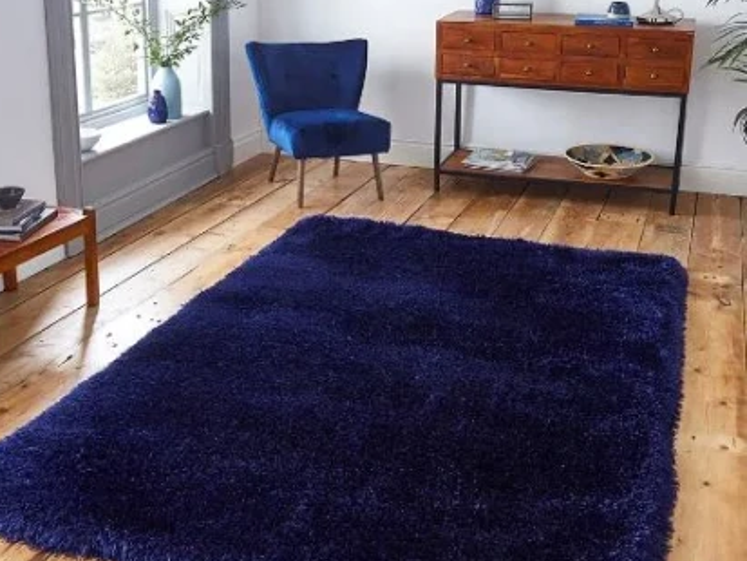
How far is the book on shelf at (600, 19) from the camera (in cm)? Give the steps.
Opposite edges: (574, 19), (634, 20)
Physical size: about 24.7 cm
Size in the image = sqrt((634 - 574)^2 + (20 - 19)^2) = 60 px
Focal length: about 1140 px
Distance from the camera = focal length * physical size / size in the image = 1140 * 24.7 / 60 = 469.3 cm
